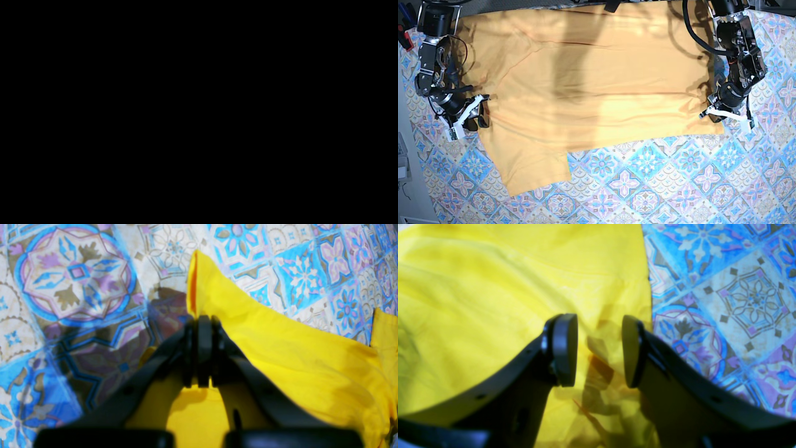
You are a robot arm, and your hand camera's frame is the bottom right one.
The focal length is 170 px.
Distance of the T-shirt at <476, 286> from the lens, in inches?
7.5 in
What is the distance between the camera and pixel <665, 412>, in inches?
2.9 in
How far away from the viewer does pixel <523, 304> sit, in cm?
18.4 cm
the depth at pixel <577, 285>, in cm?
18.4 cm
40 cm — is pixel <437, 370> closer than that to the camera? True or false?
true
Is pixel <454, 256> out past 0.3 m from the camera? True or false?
false
